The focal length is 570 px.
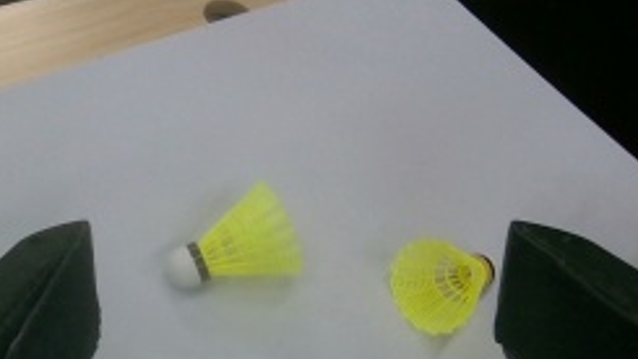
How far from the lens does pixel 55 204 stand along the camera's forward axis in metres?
0.35

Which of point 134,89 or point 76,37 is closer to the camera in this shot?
point 134,89

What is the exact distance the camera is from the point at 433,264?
1.310ft

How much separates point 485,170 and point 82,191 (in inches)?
13.36

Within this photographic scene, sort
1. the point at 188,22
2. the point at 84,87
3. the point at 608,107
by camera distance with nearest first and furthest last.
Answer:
the point at 84,87
the point at 188,22
the point at 608,107

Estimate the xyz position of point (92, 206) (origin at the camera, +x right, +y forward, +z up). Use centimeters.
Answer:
(-15.2, 36.1, -1.8)

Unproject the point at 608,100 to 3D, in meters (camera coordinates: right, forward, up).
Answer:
(0.371, 0.799, 0.101)

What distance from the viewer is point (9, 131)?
370 millimetres

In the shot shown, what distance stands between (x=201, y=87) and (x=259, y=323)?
7.98 inches

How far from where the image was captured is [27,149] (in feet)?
1.21

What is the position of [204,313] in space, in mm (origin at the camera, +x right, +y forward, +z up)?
(-73, 348, -85)

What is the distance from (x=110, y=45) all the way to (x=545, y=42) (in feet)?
2.02

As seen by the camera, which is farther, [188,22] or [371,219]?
[188,22]

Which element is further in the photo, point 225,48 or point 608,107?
point 608,107

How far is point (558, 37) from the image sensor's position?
83.2cm

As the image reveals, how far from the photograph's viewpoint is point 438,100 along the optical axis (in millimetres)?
552

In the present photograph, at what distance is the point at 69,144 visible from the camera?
38.1 centimetres

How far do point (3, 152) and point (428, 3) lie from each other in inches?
18.13

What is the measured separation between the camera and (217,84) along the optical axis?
0.46 meters

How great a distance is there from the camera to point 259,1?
1.908 feet

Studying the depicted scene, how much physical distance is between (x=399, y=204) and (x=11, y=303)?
1.335 feet

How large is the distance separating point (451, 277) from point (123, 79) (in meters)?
0.28

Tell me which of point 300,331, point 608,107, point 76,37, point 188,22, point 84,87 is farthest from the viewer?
point 608,107
